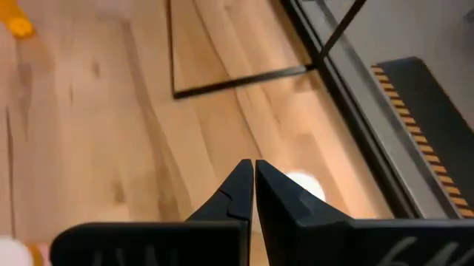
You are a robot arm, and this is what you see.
Where's the orange bottle at pixel (13, 18) relative to the claw, left or right?
left
How far do you have to raise or lower the gripper, in its own frame, to point straight at the orange bottle at pixel (13, 18) (cm)? Use signs: + is down.
-7.9
How much more forward travel do the fingers need to be level with the orange bottle at pixel (13, 18) (cm)?
17.5
